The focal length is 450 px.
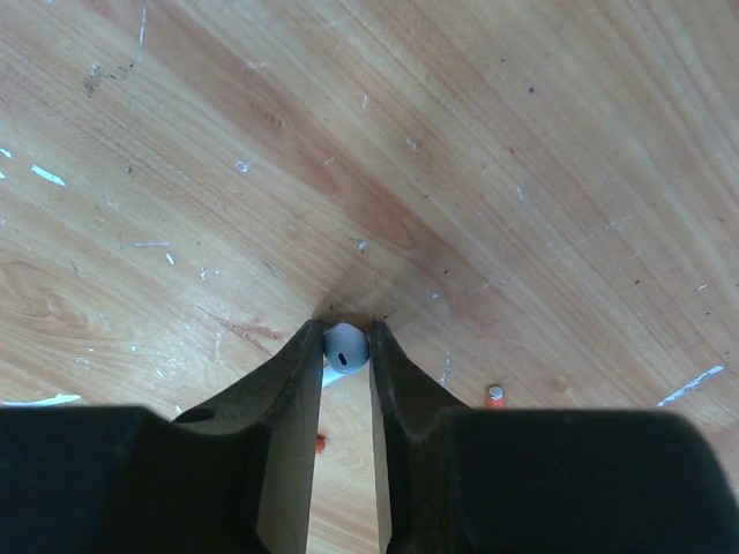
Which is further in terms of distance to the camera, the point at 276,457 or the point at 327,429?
the point at 327,429

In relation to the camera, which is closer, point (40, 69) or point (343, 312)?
point (40, 69)

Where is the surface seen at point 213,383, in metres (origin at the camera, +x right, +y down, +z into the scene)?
(-0.058, 0.042, 0.170)

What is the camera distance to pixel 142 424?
36 mm

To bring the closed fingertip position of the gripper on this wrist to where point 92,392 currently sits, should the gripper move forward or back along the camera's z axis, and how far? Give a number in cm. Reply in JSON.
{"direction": "forward", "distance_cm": 2.7}

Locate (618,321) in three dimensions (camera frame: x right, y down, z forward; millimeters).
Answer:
(83, 16, 146)

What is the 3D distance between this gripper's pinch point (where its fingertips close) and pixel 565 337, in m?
0.074

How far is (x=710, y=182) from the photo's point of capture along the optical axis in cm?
11.7

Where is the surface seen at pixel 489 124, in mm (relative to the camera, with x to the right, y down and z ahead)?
(30, -37, 110)

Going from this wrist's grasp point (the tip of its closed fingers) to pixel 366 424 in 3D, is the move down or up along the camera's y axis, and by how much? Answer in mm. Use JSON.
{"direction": "down", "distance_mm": 41}

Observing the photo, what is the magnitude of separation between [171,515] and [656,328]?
15.5 cm

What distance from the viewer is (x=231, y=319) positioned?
15.0cm

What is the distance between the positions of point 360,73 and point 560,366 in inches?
4.71

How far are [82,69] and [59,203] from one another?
41mm

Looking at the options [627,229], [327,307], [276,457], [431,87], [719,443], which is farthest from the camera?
[719,443]

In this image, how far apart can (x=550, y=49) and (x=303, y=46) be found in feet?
0.182

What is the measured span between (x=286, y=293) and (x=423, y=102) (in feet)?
0.233

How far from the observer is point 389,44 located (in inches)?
3.95

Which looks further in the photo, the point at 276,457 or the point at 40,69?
the point at 40,69

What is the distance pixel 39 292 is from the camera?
146 mm

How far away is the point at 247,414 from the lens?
0.244 ft

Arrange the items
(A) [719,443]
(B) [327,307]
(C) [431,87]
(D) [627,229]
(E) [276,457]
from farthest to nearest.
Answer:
(A) [719,443] > (B) [327,307] > (D) [627,229] > (C) [431,87] > (E) [276,457]

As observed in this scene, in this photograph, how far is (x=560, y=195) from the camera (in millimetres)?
121

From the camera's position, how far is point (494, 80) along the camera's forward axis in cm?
10.4

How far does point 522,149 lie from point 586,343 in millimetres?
76

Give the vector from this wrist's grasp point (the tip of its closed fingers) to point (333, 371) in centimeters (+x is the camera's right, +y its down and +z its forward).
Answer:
(-0.5, 1.5, 1.2)

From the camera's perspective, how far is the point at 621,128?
110mm
